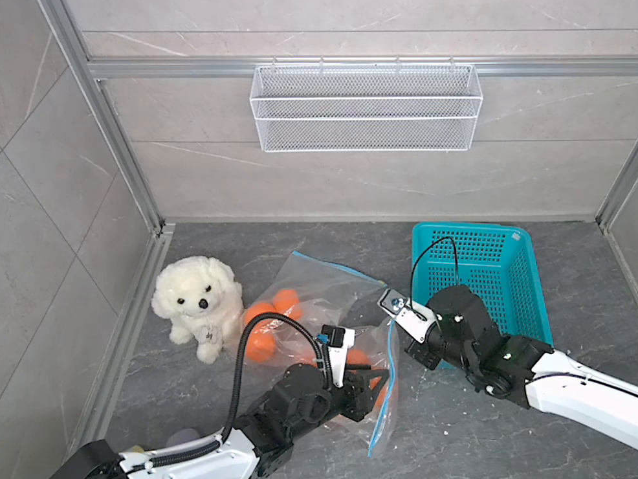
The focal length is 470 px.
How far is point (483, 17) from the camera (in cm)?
87.5
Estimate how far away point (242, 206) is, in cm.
124.0
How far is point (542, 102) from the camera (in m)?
1.01
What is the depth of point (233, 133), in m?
1.06
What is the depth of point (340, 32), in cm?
89.1
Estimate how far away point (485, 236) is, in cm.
108.7
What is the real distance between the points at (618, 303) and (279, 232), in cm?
82.6
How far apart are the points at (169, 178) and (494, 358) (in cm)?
90.7
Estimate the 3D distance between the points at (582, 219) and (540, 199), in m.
0.14
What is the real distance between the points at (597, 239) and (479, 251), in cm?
33.7
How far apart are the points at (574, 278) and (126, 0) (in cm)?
109.5
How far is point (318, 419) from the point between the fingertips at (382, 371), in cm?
16.1
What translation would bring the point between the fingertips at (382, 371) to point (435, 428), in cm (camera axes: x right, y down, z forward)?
10.3, 12.6, 7.5
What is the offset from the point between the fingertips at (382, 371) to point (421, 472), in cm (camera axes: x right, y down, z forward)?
7.0, 18.5, 2.3
